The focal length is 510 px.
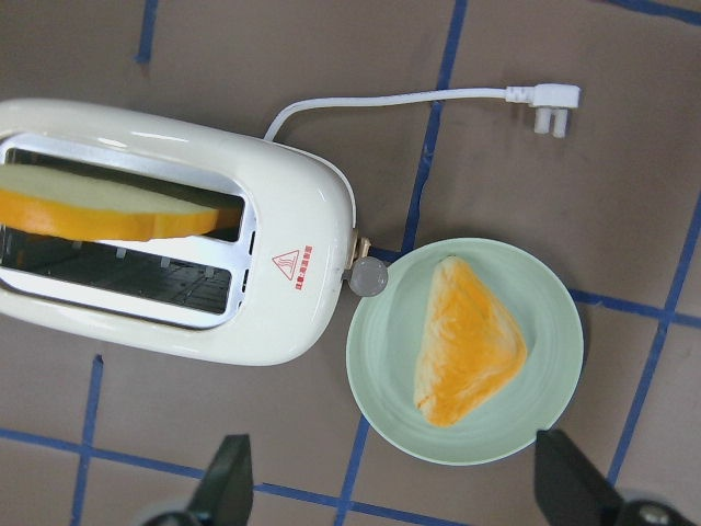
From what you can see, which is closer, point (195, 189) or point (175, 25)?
point (195, 189)

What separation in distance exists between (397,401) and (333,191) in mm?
238

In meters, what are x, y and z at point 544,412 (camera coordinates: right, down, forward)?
(0.164, 0.127, 0.434)

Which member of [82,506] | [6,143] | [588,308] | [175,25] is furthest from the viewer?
[82,506]

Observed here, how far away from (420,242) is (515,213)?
0.083m

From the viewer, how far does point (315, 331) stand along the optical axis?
286mm

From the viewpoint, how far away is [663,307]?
1.436 feet

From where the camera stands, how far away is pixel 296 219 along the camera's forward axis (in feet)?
0.891

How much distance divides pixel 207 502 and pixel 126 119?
21.6 centimetres

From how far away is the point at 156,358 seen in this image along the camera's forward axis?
0.450 metres

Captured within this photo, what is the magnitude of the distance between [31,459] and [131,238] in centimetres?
37.3

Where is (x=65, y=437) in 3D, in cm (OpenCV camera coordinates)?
(-26.3, 16.0, 46.4)

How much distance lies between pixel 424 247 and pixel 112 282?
22.6 cm

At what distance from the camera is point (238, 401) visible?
456mm

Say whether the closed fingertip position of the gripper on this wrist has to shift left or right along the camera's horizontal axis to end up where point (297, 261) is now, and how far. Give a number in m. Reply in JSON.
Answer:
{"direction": "left", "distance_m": 0.042}

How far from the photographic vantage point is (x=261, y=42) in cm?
40.4

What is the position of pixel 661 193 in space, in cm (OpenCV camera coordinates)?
(25.6, -5.8, 42.1)

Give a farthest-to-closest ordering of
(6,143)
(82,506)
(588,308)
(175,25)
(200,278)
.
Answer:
(82,506) → (588,308) → (175,25) → (200,278) → (6,143)

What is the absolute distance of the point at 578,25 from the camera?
1.311ft

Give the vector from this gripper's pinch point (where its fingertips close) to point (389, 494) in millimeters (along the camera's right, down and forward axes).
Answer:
(22, 156, 309)

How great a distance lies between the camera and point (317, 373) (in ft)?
1.479

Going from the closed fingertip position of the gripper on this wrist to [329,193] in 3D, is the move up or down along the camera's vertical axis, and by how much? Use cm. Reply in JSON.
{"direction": "up", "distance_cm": 9.5}

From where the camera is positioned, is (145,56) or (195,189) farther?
(145,56)

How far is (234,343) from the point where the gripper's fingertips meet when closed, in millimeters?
146

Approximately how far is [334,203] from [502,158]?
0.202 metres

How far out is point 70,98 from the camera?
0.413 meters
